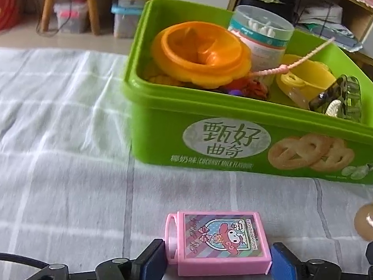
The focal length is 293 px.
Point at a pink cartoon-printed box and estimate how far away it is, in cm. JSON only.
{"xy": [219, 243], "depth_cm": 15.1}
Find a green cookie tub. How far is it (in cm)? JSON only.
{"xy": [260, 148], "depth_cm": 20.2}
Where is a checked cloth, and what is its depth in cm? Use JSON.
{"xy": [26, 151], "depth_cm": 17.5}
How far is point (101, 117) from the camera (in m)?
0.217
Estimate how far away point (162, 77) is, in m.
0.211
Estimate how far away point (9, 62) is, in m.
0.238
